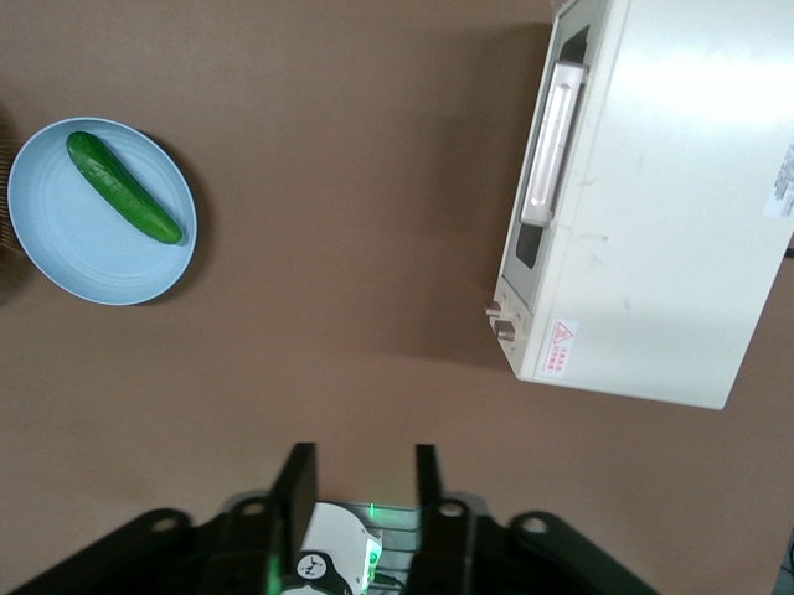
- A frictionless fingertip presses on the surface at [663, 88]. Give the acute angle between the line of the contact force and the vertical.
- 2°
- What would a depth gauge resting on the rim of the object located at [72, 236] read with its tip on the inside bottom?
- 1.8 cm
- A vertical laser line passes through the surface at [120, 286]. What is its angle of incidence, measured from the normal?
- 21°
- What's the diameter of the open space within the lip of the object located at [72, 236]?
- 21.6 cm
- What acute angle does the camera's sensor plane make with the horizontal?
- 16°
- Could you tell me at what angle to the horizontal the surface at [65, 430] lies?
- 0°
